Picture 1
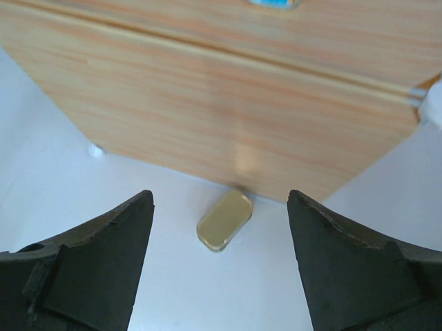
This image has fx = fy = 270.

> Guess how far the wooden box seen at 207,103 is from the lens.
About 26.4 cm.
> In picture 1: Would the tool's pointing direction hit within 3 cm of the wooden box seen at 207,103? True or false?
False.
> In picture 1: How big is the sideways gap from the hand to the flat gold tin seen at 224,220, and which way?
Right 0.5 cm.
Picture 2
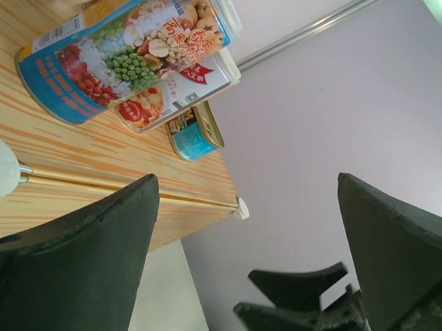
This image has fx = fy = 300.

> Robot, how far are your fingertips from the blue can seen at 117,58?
About 12.2 cm.
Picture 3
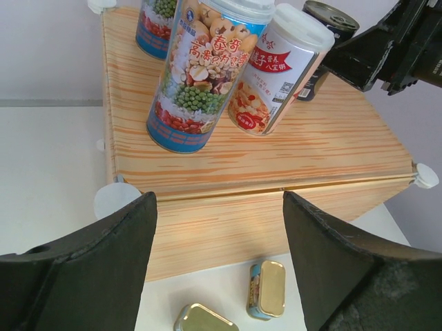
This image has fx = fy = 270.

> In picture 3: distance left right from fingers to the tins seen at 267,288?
Right 8.3 cm.
